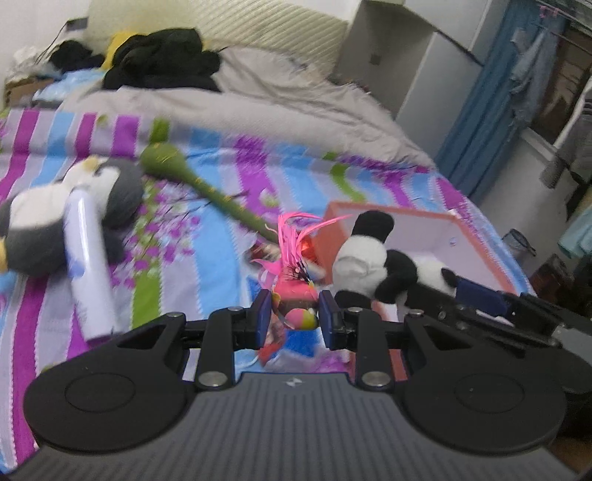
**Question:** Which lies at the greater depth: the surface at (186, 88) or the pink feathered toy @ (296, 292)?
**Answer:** surface at (186, 88)

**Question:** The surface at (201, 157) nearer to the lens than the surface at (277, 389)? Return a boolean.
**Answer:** False

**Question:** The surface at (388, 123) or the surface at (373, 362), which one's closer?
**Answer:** surface at (373, 362)

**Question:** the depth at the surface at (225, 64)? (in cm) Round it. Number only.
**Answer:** 95

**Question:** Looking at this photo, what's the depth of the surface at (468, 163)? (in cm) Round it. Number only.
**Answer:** 205

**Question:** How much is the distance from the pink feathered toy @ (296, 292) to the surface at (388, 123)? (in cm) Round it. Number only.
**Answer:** 122

